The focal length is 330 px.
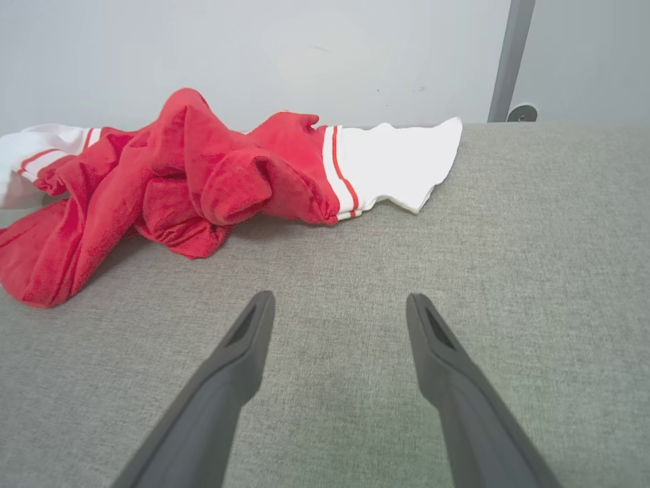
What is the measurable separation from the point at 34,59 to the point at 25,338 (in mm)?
551

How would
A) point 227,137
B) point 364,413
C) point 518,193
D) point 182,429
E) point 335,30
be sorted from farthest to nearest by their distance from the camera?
point 335,30 → point 518,193 → point 227,137 → point 364,413 → point 182,429

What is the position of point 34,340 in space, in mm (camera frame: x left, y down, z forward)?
(184, 61, 210)

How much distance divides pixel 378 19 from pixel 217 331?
0.425 m

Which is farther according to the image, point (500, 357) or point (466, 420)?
point (500, 357)

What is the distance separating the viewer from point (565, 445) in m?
0.136

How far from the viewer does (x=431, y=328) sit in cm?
9.0

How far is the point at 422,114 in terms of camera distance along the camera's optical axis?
0.501m

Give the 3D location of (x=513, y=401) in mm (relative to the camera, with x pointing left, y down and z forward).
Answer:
(-86, 72, 149)

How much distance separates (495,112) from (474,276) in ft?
1.382

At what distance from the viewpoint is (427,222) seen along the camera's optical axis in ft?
0.735

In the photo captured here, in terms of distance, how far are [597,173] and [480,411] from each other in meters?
0.261

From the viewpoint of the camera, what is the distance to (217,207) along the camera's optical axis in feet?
0.604

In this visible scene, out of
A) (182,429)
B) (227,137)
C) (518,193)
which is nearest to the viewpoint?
(182,429)

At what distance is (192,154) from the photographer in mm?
176

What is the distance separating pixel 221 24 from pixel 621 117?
61.4cm

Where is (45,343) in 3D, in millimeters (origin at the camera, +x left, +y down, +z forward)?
(174, 62, 207)

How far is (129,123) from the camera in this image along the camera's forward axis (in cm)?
59.1

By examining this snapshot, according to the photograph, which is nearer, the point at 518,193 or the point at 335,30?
the point at 518,193

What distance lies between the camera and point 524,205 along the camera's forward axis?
22.5 cm

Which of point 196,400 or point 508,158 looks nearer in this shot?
point 196,400

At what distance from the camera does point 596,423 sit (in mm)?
140

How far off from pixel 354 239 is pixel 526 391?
0.124 m
